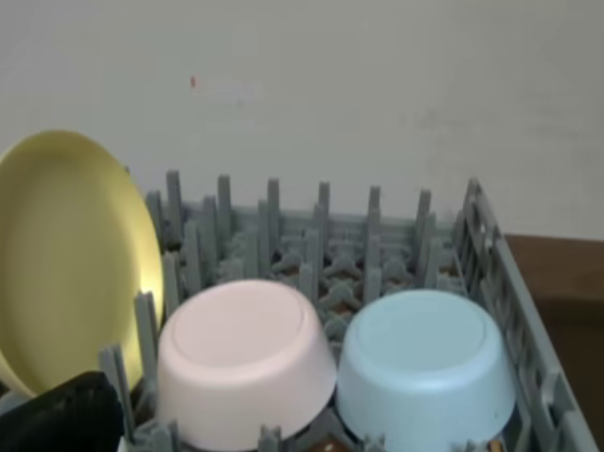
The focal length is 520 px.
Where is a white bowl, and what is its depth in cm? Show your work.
Location: (244, 355)
Opposite edges: (159, 366), (334, 366)
Span in pixels = 334 - 159 = 175 px
True span ~ 10.3 cm
Distance from the camera = focal length * true span / span in pixels = 520 * 10.3 / 175 = 30.6 cm
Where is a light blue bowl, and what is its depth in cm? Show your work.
Location: (426, 383)
Opposite edges: (338, 375), (510, 375)
Span in pixels = 510 - 338 = 172 px
True span ~ 10.3 cm
Distance from the camera = focal length * true span / span in pixels = 520 * 10.3 / 172 = 31.1 cm
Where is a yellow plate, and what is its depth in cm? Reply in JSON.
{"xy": [56, 254], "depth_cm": 34.5}
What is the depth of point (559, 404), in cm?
29.8
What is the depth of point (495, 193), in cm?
65.3
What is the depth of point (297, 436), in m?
0.348
